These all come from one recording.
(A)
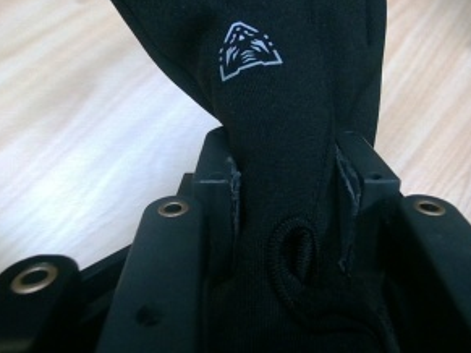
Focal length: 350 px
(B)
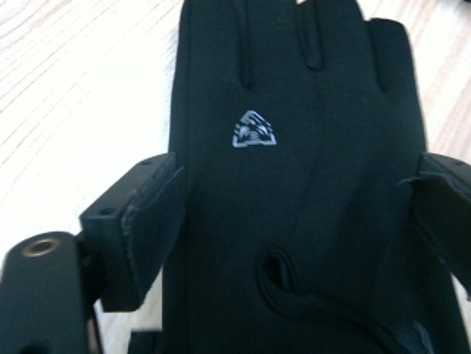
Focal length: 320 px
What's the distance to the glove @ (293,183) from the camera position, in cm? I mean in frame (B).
12.3 cm.
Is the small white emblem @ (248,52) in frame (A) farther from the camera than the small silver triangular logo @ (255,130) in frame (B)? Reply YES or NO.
NO.
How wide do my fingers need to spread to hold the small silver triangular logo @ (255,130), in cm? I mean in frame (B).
1.5 cm.
